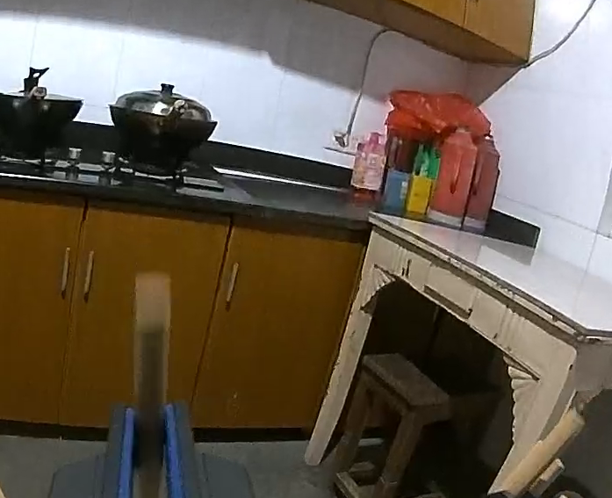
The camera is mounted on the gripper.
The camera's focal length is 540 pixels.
what depth is the point at column 582, row 98 at
No need to be exact. -> 1.7 m.
what depth is the point at column 525, row 301 at
No need to be exact. -> 1.0 m.
what depth is the point at column 202, row 99 at
No need to be exact. -> 1.8 m.
what depth is the point at column 573, row 345 at
No need to be exact. -> 0.9 m.
what depth is the point at column 215, row 181 at
No need to be exact. -> 1.6 m.
what depth is the point at column 79, row 35 at
No need to be exact. -> 1.6 m.
